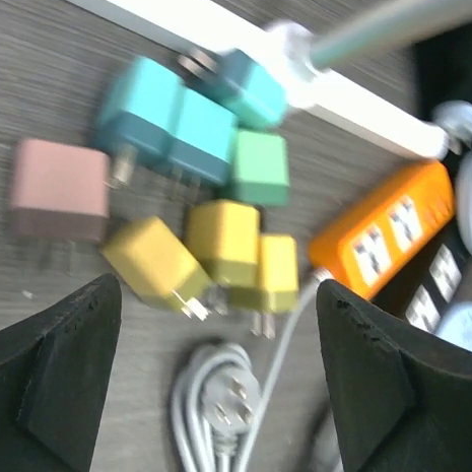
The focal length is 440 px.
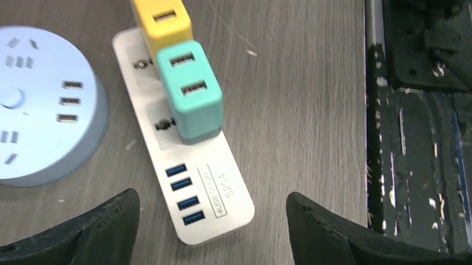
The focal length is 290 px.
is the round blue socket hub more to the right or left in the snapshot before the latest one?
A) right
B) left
A
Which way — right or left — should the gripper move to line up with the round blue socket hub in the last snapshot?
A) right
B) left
B
